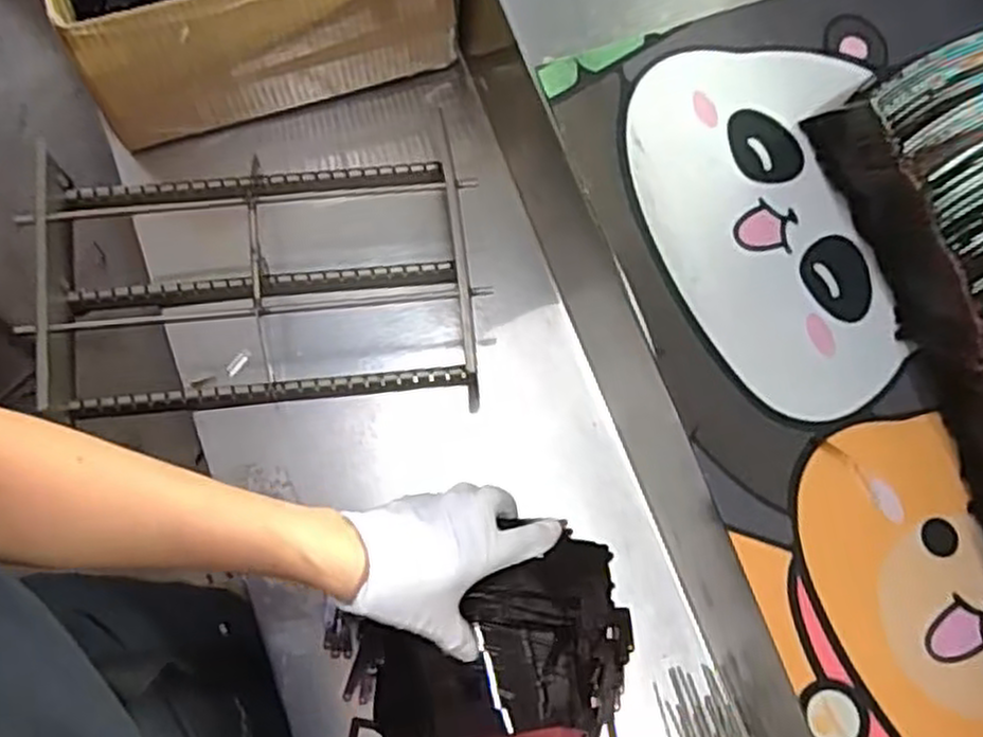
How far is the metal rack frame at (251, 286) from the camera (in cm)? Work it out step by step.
Opposite edges: (33, 265), (468, 265)
True span ≈ 32.6 cm
Span in the image = 468 - 33 = 435 px
Focal length ≈ 810 px
Depth = focal length × true span / span in the image = 810 × 32.6 / 435 = 60.7 cm
